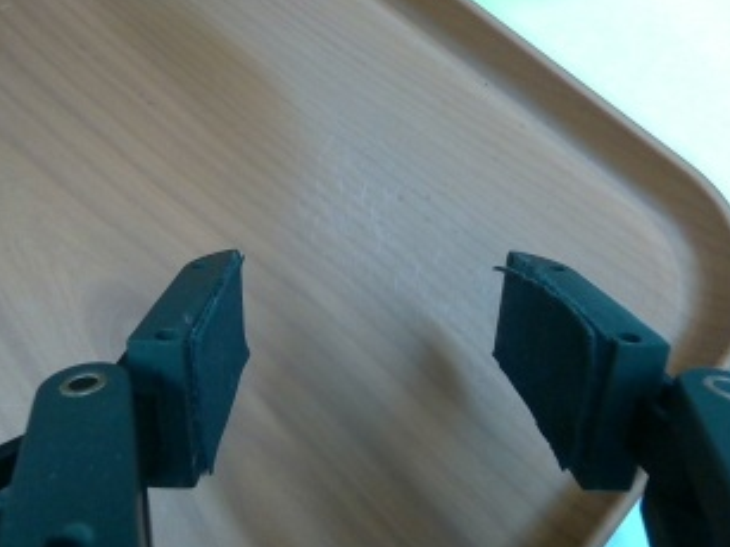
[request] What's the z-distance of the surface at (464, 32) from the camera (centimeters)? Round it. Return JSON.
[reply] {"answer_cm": 14}
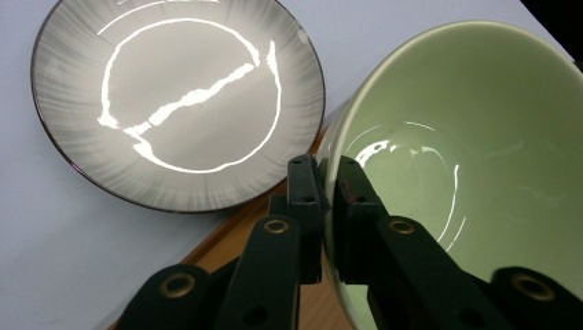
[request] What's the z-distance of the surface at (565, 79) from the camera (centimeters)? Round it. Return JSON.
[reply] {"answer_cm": 12}
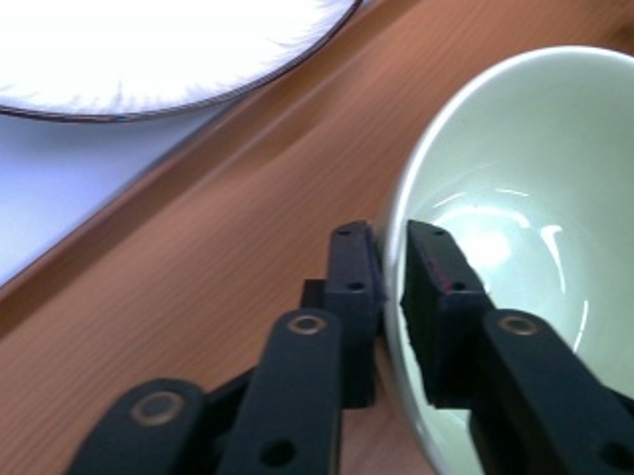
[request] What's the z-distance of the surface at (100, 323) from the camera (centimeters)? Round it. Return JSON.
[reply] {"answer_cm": 13}
